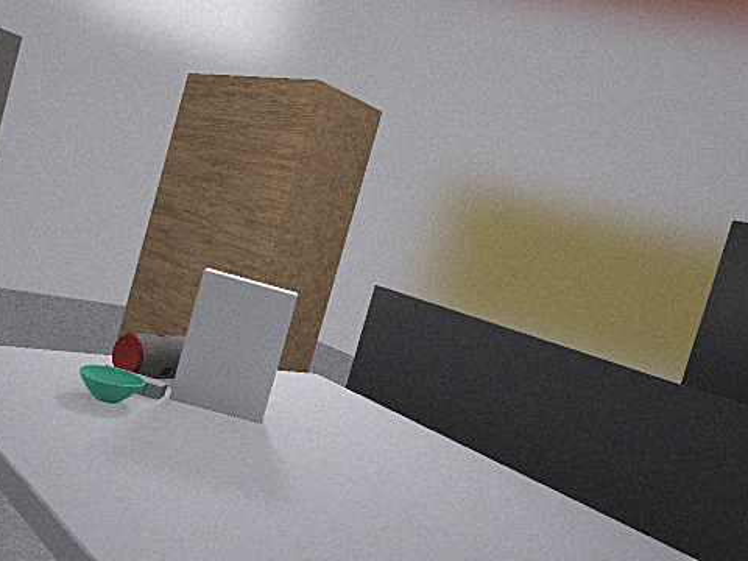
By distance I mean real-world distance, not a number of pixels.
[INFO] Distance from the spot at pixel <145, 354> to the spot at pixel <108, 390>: 0.147 m
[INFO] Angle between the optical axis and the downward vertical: 88 degrees
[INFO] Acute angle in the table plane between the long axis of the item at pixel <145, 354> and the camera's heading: 31 degrees
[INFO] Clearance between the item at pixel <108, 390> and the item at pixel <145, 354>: 0.060 m
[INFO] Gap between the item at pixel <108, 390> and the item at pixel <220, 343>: 0.060 m
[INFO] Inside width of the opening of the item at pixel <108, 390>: 0.080 m
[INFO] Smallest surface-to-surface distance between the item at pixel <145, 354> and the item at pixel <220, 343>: 0.036 m
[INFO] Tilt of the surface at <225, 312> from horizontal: 90 degrees
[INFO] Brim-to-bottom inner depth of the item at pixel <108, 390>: 0.028 m
